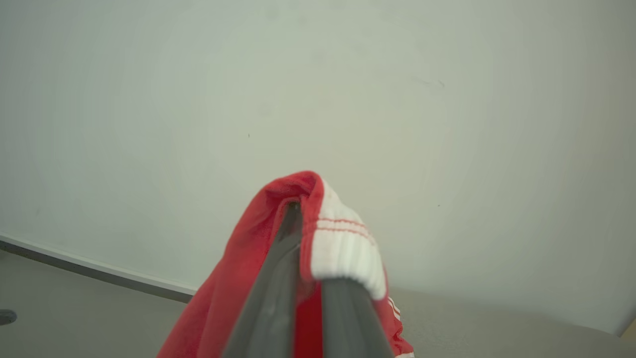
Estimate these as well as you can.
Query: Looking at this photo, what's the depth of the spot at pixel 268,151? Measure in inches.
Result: The distance from the camera to the spot at pixel 268,151 is 25.5 inches.
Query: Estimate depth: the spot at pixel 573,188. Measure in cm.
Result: From the viewpoint of this photo, the spot at pixel 573,188 is 66.1 centimetres away.
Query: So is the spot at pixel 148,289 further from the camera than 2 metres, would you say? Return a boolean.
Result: false
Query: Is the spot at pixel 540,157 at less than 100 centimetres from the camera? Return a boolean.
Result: true
